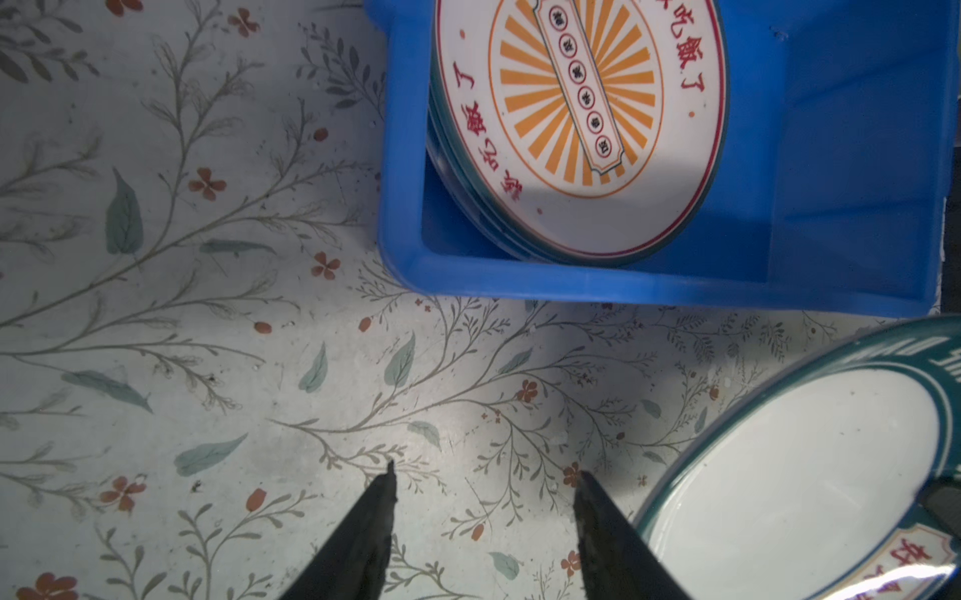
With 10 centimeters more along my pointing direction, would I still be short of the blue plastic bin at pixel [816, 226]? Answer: yes
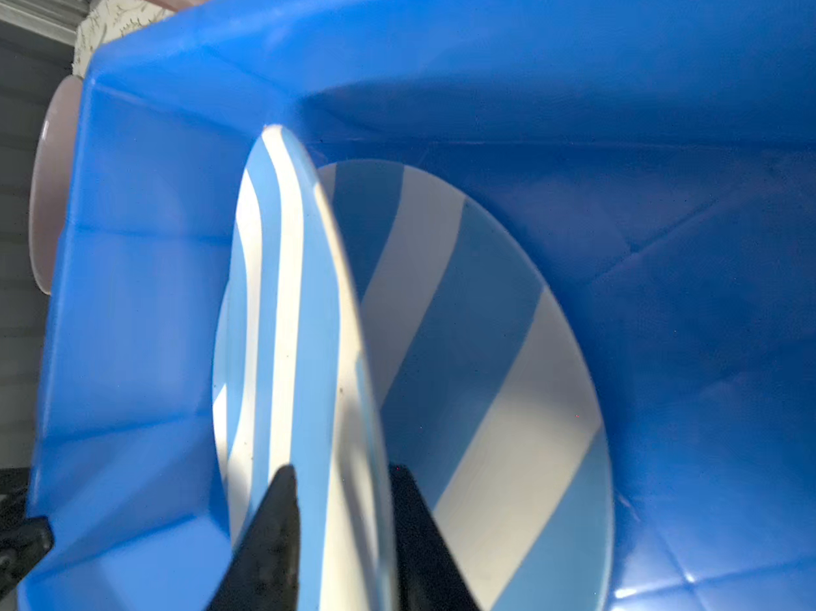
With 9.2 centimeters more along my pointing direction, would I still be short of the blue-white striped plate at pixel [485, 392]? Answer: no
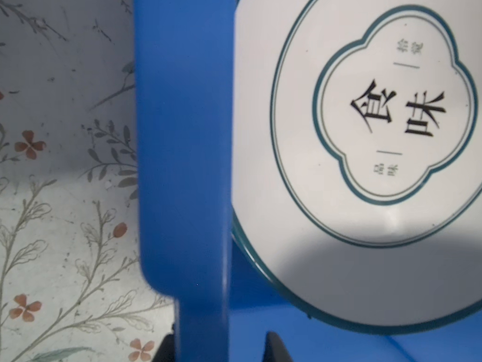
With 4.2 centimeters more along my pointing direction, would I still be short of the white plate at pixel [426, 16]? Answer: yes
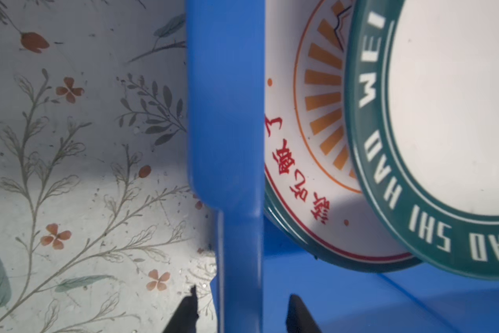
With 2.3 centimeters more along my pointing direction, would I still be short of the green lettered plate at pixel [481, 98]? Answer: yes
